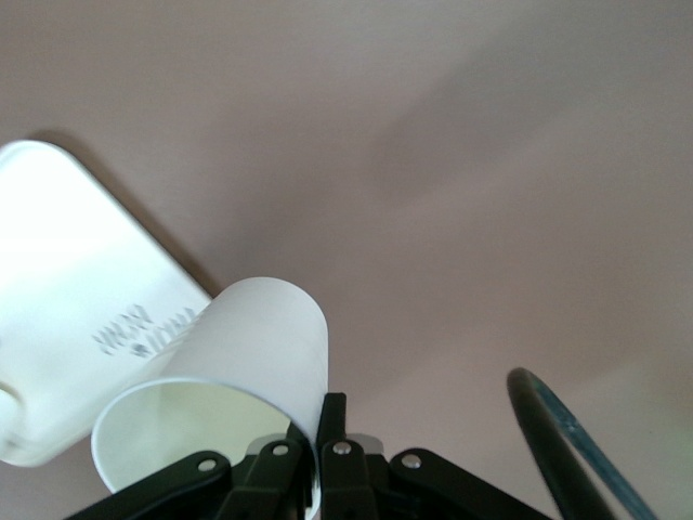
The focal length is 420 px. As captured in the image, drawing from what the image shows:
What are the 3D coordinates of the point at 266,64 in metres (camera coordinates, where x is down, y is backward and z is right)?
(-0.138, -0.291, -0.057)

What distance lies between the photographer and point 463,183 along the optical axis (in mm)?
328

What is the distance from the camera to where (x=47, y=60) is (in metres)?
0.288

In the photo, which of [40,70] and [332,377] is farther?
[332,377]

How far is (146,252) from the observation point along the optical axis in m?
0.345

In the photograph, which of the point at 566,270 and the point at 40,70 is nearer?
the point at 40,70

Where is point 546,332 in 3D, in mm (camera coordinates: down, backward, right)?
(65, -388, 184)

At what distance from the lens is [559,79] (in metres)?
0.297

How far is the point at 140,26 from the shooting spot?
28.1 cm

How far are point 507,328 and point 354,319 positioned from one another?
14.2 centimetres

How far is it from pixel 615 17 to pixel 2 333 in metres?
0.554

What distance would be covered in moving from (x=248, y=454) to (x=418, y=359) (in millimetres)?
294

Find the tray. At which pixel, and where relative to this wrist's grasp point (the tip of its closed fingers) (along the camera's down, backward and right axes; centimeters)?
[65, 281], offset (-4.3, -19.2, -23.2)

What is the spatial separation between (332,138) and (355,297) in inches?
5.41

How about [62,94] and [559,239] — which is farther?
[559,239]

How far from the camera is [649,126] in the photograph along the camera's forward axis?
311 mm

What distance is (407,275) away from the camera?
0.362m

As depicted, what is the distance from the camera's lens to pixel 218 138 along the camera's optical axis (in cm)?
31.2
